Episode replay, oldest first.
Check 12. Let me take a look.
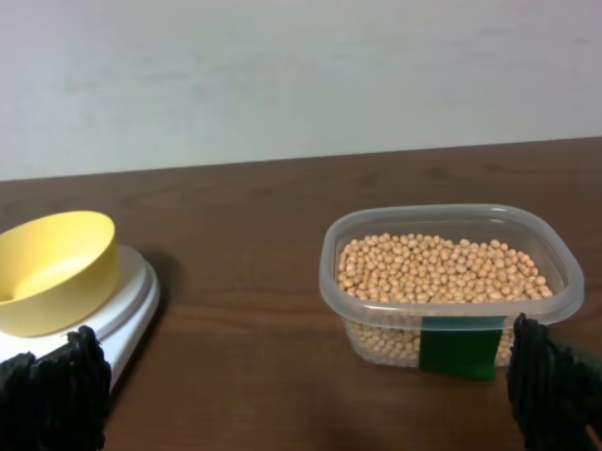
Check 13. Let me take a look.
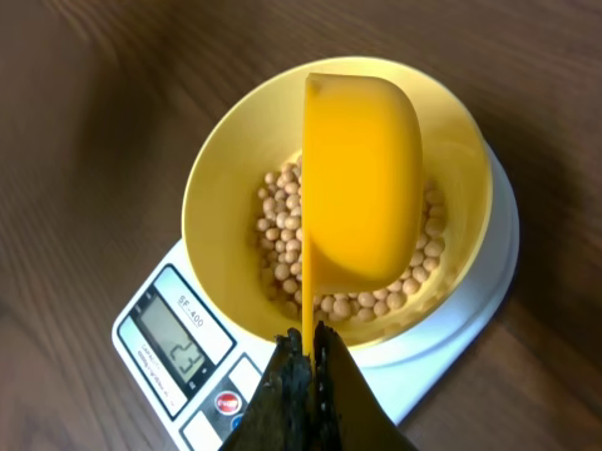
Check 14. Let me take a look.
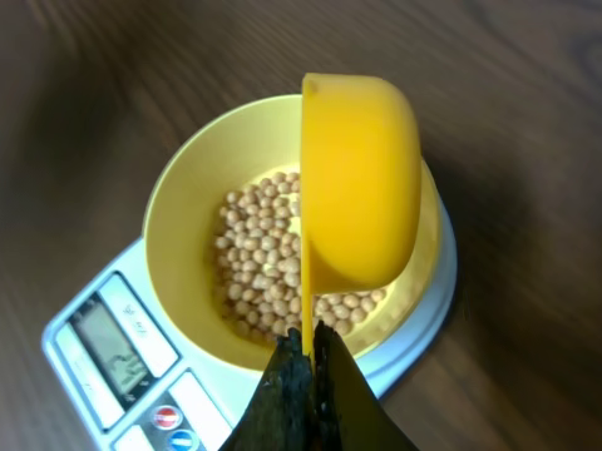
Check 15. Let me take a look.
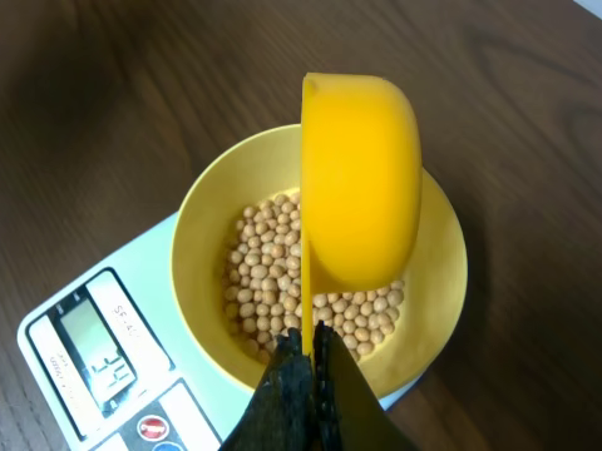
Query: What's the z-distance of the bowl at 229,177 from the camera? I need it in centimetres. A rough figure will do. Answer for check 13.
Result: About 19 centimetres
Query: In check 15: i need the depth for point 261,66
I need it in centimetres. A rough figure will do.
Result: About 31 centimetres
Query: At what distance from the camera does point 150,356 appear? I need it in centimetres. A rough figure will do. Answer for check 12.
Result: About 33 centimetres
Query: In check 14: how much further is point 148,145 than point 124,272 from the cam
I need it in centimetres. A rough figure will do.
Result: About 6 centimetres
